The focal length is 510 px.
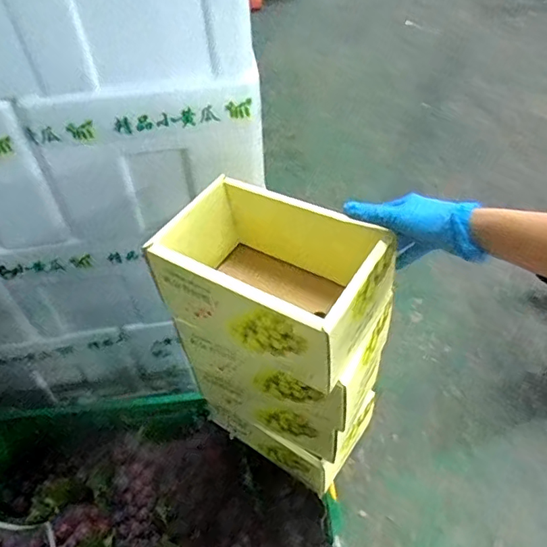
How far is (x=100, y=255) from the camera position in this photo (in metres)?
0.799

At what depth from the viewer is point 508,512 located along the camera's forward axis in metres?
1.271

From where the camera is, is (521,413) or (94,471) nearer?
(94,471)

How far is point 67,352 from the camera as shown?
953 mm

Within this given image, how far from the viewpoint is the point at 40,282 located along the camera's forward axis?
2.689 feet

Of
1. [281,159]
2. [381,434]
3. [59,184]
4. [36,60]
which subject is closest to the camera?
[36,60]

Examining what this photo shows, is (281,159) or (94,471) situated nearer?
(94,471)

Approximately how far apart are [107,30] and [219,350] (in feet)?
1.246

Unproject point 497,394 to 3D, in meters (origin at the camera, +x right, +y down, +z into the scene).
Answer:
(0.652, 0.351, 1.483)

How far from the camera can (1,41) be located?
547mm

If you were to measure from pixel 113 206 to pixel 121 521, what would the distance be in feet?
1.663

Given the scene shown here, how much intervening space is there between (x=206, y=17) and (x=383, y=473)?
45.44 inches

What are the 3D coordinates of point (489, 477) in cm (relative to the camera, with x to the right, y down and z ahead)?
(56.6, 53.5, 133.4)

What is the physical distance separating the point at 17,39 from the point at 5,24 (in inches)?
0.68

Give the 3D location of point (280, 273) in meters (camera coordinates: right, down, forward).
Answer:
(0.009, 0.000, 0.633)

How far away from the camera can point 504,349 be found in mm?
1613

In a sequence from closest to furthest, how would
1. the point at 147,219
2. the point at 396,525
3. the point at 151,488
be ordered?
the point at 147,219 < the point at 151,488 < the point at 396,525

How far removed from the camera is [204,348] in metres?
0.618

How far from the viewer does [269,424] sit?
0.703 m

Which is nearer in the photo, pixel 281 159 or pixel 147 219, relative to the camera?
pixel 147 219

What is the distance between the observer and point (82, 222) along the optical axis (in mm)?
746

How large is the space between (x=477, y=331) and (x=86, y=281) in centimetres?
127.1
